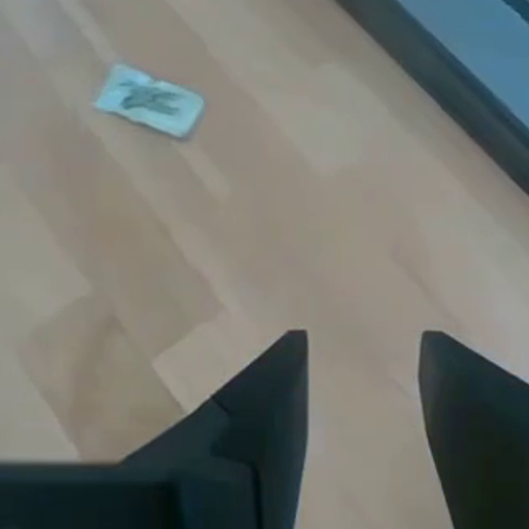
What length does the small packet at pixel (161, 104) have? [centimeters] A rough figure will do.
6 cm.
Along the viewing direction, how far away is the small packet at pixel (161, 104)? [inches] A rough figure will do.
13 in.
